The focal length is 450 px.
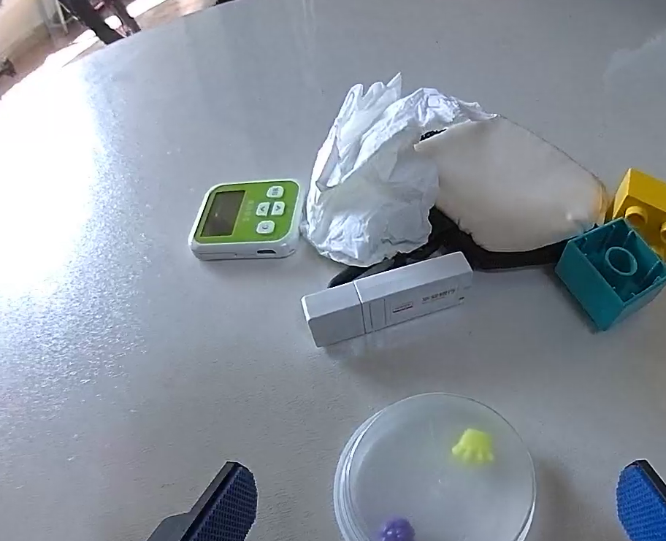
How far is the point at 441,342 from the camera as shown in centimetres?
15.0

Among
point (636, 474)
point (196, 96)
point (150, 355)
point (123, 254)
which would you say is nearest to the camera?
point (636, 474)

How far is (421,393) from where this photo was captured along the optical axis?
0.461 feet

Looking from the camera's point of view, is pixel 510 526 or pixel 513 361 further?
pixel 513 361

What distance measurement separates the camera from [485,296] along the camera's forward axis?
0.522 feet

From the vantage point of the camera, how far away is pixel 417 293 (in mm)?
146

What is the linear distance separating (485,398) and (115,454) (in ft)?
0.441

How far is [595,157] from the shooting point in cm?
20.1

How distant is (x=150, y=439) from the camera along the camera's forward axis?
0.143 m

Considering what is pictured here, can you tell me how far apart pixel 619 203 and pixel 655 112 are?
0.146 m

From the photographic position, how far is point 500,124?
19.3 cm

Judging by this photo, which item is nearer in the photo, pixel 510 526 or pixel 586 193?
pixel 510 526

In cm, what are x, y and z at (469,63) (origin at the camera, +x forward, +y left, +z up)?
(26.1, -8.0, 13.8)

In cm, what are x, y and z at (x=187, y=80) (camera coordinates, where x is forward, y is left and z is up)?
(28.6, 10.7, 13.4)

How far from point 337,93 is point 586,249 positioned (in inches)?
6.59

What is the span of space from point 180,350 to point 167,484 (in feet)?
0.163

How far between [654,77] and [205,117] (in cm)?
31.7

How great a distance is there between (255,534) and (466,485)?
6.8 cm

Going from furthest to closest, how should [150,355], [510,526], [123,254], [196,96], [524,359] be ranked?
[196,96] → [123,254] → [150,355] → [524,359] → [510,526]

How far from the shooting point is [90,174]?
0.240 meters

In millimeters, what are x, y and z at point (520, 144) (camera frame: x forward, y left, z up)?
(184, -80, 59)

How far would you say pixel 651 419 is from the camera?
12.2cm

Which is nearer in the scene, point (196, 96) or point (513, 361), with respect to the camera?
point (513, 361)
